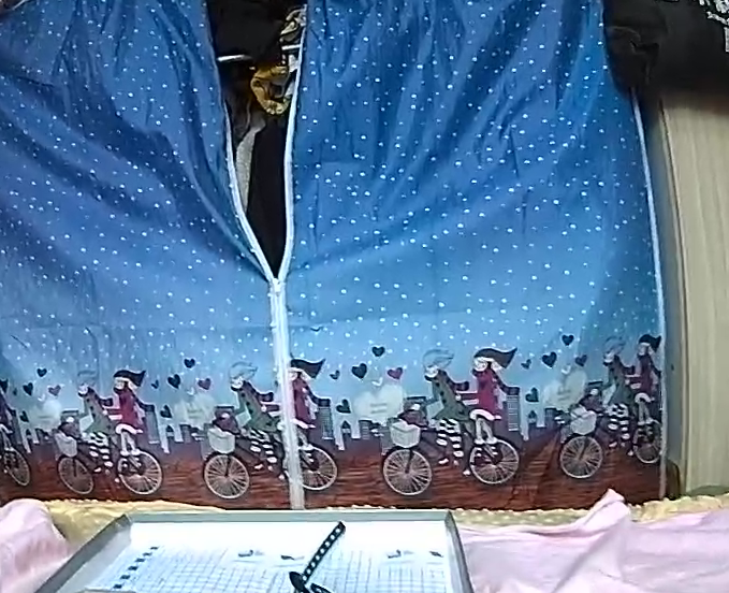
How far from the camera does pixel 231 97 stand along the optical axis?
137.1cm

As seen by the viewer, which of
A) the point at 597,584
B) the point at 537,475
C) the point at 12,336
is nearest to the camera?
the point at 597,584

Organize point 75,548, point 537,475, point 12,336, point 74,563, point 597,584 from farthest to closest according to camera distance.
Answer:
point 12,336, point 537,475, point 75,548, point 74,563, point 597,584

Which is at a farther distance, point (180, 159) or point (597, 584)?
point (180, 159)

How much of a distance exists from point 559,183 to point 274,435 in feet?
2.451

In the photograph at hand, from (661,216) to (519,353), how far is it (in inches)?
17.63

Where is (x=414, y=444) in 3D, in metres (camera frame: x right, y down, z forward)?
(0.099, 0.278, 1.238)

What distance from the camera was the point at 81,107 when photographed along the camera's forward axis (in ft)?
4.356

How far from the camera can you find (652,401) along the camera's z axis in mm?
1268

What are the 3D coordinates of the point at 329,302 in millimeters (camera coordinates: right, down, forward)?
(-67, 11, 1263)

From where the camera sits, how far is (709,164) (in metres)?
1.275

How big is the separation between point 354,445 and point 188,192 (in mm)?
604

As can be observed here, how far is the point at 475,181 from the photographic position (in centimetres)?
125.5

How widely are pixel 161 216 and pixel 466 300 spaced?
0.632 metres

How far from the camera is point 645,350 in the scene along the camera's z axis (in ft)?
4.151

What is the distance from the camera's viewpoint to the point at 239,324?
127.3 cm

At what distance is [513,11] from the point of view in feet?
4.109

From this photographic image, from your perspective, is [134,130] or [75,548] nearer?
[75,548]

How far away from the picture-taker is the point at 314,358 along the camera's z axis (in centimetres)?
125.5

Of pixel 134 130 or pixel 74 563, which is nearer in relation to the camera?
pixel 74 563

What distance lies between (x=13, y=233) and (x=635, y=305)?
1.337 m

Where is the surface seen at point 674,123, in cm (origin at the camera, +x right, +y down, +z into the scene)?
(67.0, -39.8, 128.5)

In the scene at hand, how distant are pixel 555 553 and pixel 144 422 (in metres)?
0.971
